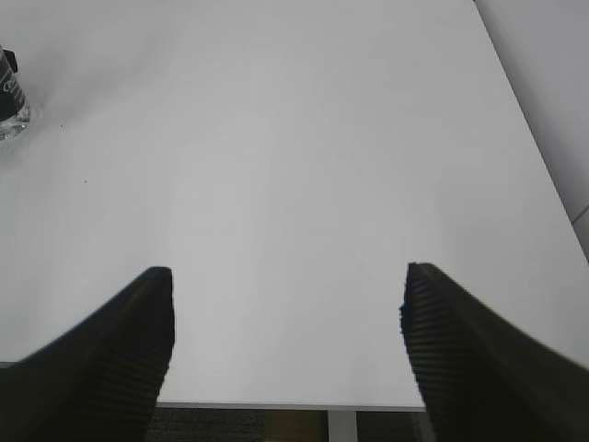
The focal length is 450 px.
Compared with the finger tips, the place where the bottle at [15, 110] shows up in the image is higher.
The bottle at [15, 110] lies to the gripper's left.
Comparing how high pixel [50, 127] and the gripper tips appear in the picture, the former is higher.
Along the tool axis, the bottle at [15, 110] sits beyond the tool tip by 33 centimetres.
